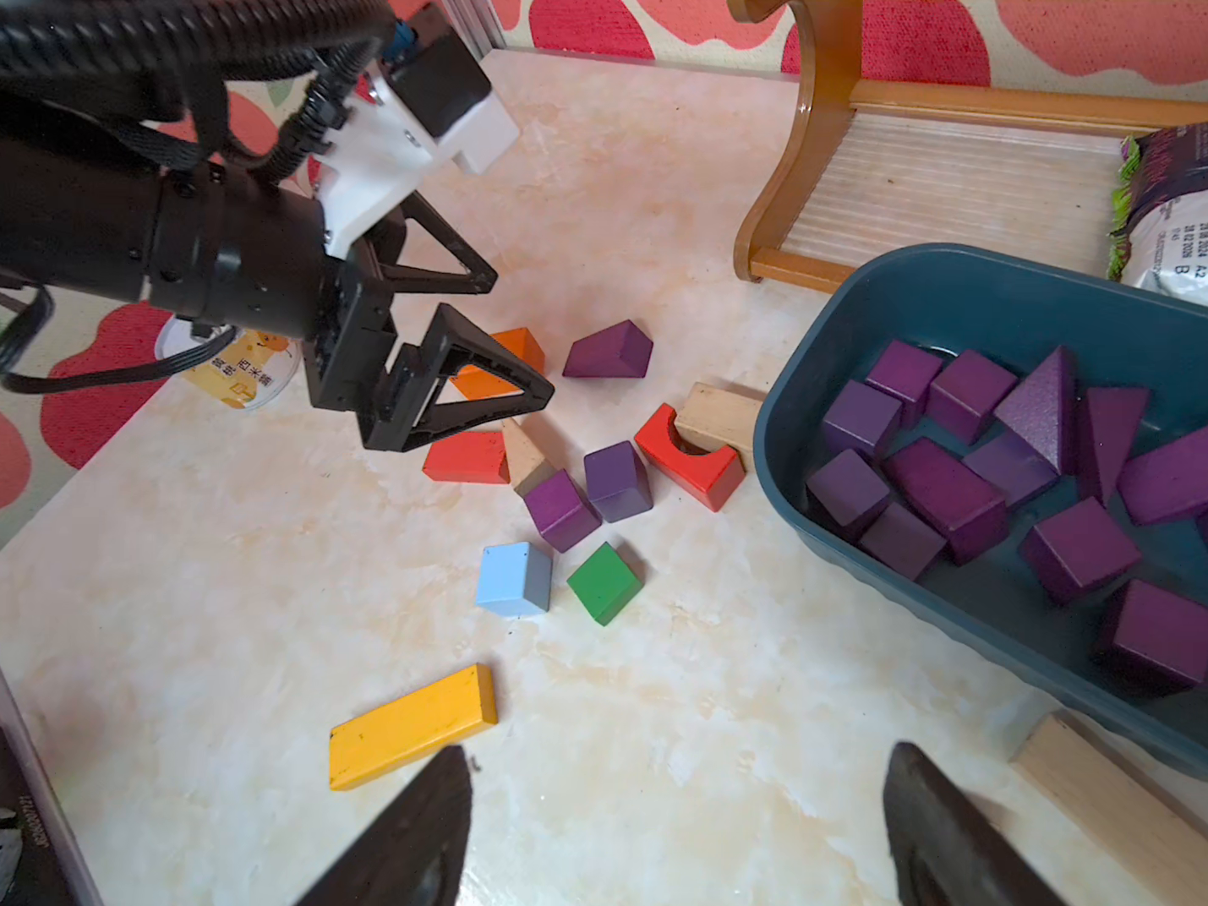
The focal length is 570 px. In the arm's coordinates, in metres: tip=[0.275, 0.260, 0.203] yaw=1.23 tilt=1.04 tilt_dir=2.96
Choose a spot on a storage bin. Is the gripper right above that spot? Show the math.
Storage bin: at (1085, 319)
Spot straight below the gripper: (783, 814)
Error right in the picture ≈ 0.163 m
Error up in the picture ≈ 0.187 m
Picture right, in the arm's axes = (cos(yaw), sin(yaw)) = (cos(1.23), sin(1.23)) = (0.334, 0.942)
Picture up, in the arm's axes = (-sin(yaw), cos(yaw)) = (-0.942, 0.334)
Move = error right × picture right + error up × picture up = 0.163 × (0.334, 0.942) + 0.187 × (-0.942, 0.334) = (-0.122, 0.216) m
Target = tip + move = (0.275, 0.260) + (-0.122, 0.216) = (0.153, 0.476) m
Length of the move = √((-0.122)² + 0.216²) = 0.248 m
Lined up (within 0.02 m)? 0.248 ≥ 0.02, so no
